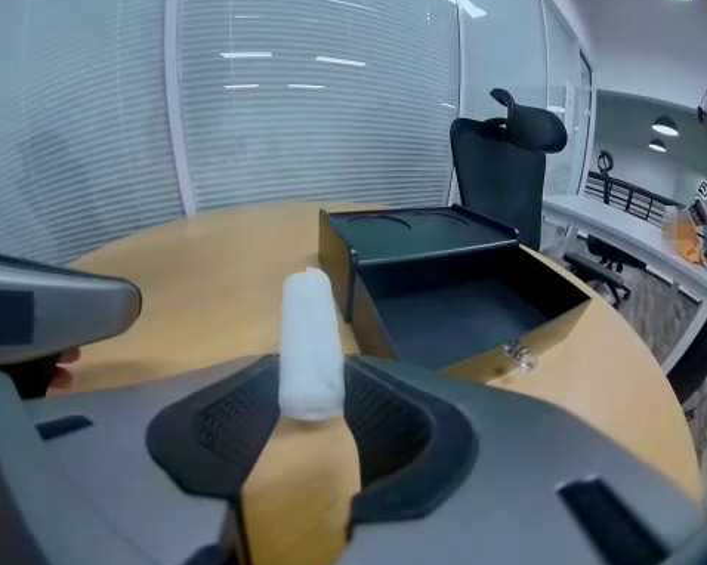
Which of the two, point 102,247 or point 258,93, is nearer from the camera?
point 102,247

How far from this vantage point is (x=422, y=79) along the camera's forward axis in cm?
64.1

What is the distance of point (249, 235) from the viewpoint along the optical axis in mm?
392

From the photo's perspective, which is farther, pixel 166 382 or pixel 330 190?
pixel 330 190

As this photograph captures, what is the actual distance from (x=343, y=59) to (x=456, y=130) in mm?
406

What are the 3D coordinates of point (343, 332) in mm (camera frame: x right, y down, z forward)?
(-9, 49, 221)

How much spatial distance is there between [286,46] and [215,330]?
73.6 cm

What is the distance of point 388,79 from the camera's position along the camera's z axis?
0.588m

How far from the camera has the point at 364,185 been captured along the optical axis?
0.768 m

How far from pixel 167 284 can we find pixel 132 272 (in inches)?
3.70

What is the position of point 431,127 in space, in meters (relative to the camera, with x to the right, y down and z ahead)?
(0.337, -0.602, 0.771)

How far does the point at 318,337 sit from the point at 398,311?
0.139 metres

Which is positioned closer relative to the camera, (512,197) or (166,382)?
(166,382)

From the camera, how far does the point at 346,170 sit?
0.703m

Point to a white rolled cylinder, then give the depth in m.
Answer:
(312, 343), 0.117 m

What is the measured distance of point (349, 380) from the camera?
4.22 inches

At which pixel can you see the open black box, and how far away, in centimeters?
[460,290], 27.6 centimeters

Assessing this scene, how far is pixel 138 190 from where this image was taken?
410 mm

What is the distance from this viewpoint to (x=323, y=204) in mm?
595
